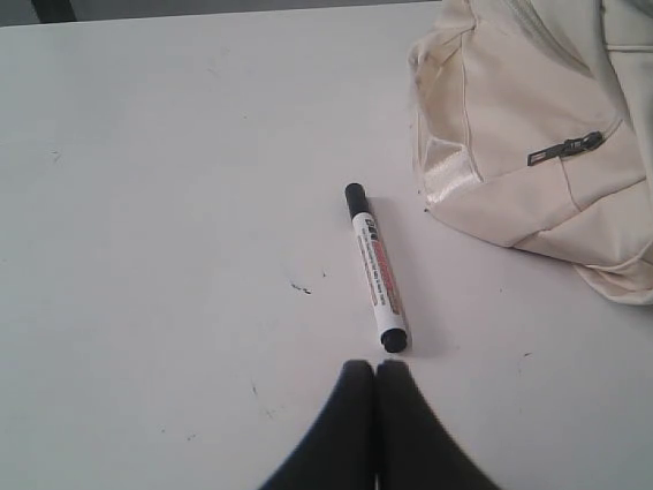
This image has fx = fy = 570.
wrist image vertical delta from the tool axis to the cream duffel bag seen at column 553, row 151: Up by 0.9 centimetres.
remaining gripper advance to the cream duffel bag: 23.6 centimetres.
L/R of the cream duffel bag w.r.t. gripper: Right.
the white marker offset from gripper (L/R): Right by 0.5 centimetres.
the white marker z-depth: 32.8 centimetres.
